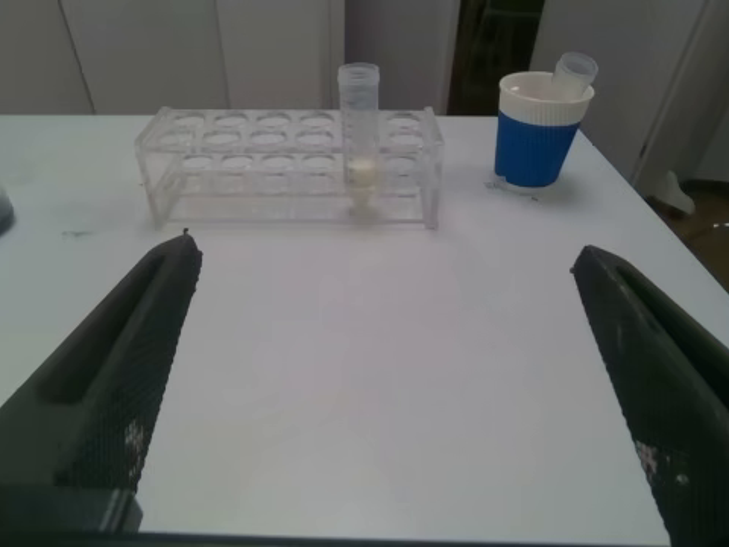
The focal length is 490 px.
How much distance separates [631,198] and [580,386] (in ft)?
0.814

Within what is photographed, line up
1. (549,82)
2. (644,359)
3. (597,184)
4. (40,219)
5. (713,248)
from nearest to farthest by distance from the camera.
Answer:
(644,359) < (40,219) < (549,82) < (597,184) < (713,248)

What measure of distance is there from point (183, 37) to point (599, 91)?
1189 millimetres

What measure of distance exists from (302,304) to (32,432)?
0.894 ft

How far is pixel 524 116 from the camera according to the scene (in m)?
0.417

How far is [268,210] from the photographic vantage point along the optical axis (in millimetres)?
424

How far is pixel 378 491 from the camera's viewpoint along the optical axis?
239 millimetres

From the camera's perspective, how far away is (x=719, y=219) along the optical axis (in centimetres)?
169.2

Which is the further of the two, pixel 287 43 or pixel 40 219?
pixel 287 43

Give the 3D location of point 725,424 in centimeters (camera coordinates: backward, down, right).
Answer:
(-7.5, 2.3, 5.4)

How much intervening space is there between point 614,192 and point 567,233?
0.094 m

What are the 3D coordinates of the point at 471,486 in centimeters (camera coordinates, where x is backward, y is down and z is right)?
(-24.2, 10.5, 5.2)

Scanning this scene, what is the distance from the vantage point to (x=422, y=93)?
123.6 centimetres

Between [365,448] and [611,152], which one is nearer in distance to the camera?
[365,448]

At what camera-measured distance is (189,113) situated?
42.7 cm

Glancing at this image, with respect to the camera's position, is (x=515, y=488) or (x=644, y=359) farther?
(x=515, y=488)

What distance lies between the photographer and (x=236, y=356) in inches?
11.92

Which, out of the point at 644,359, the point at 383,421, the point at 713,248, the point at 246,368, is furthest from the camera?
the point at 713,248

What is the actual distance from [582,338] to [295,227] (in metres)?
0.232

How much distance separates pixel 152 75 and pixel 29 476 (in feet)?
4.842

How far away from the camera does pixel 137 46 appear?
127.0 cm

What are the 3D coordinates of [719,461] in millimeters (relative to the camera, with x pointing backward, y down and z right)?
(-75, 28, 53)

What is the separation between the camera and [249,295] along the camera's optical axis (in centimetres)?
34.6
